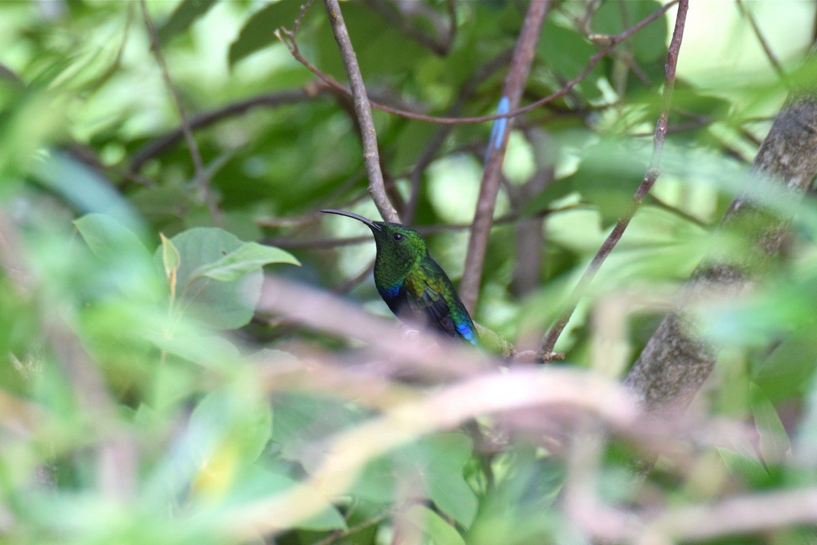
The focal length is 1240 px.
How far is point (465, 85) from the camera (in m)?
0.642
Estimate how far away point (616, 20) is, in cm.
55.7
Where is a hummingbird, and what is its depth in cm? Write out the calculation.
Location: (414, 280)
Opposite edges: (329, 208), (473, 344)
Size in the image = √((473 − 329)² + (344 − 208)²) = 198 px
True size ≈ 9.6 cm
Distance = focal length × true size ÷ size in the image = 1240 × 9.6 ÷ 198 = 60.1 cm
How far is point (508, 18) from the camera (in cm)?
64.6
